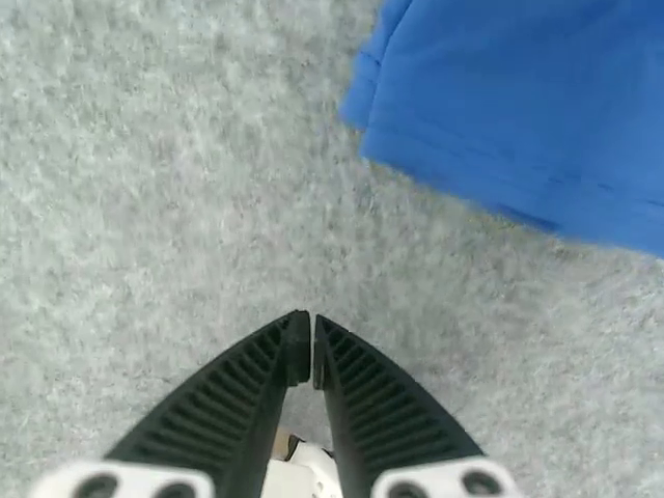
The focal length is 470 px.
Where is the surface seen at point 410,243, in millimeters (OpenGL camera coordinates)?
(36, 1, -203)

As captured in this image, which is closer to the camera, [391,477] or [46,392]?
[391,477]

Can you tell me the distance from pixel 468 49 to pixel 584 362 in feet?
0.51

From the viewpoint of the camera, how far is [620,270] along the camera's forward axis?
0.668 ft

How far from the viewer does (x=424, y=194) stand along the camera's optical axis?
195 millimetres

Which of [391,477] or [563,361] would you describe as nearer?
[391,477]

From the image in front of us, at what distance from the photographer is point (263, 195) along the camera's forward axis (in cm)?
19.8

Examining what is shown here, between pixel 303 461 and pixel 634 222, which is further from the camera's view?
pixel 303 461

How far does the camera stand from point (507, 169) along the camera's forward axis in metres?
0.17

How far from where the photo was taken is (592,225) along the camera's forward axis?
17.1 cm

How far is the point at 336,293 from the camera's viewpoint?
21.3cm

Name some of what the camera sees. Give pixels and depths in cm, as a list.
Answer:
- blue shirt (519, 105): 15.8 cm

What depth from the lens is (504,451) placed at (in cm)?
23.9

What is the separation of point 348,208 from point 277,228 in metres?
0.03

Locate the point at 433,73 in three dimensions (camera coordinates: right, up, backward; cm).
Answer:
(3.5, 5.6, -15.5)

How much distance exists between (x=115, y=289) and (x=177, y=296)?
2.9 centimetres

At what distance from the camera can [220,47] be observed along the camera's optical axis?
0.18 meters
